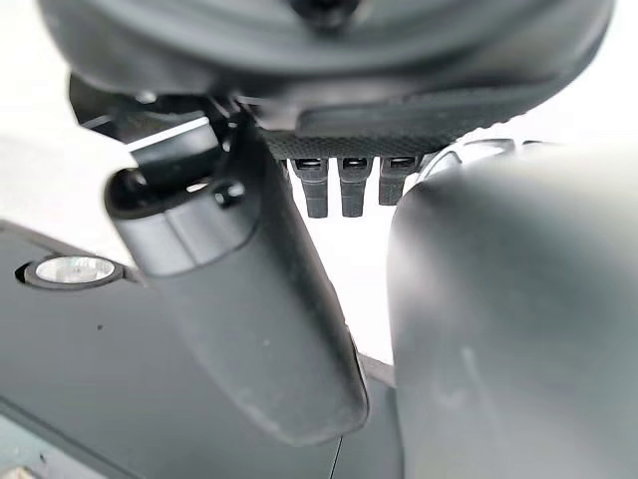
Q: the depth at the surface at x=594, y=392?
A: The depth is 4.9 cm.
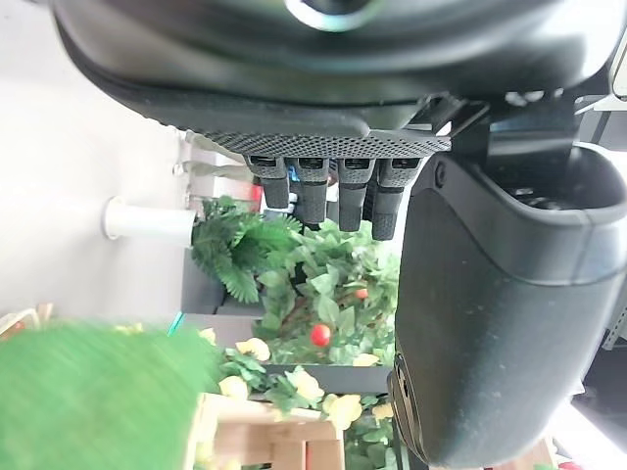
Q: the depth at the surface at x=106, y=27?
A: The depth is 4.7 cm.
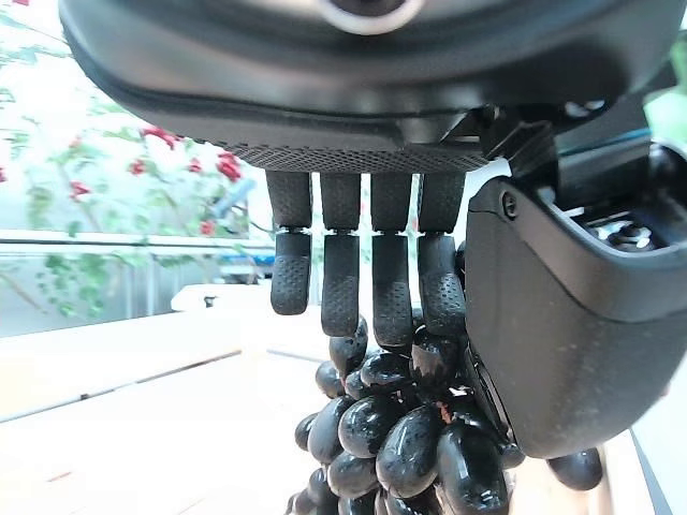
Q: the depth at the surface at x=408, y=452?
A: The depth is 9.9 cm.
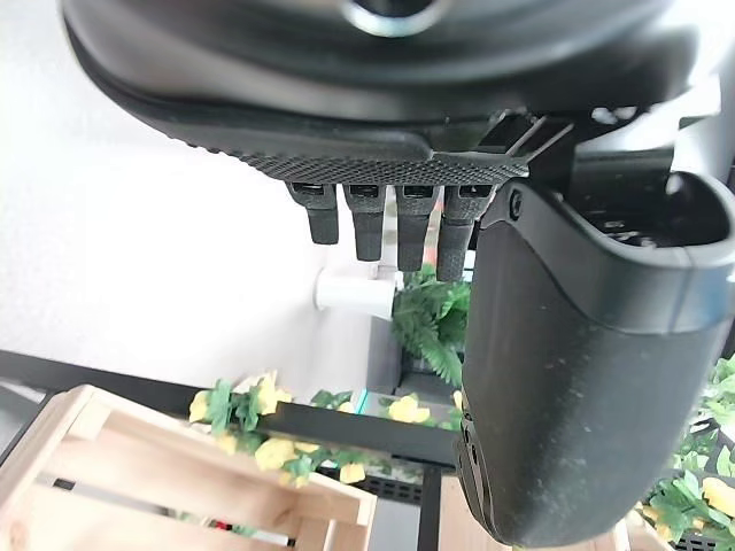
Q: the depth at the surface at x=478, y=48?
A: The depth is 4.2 cm.
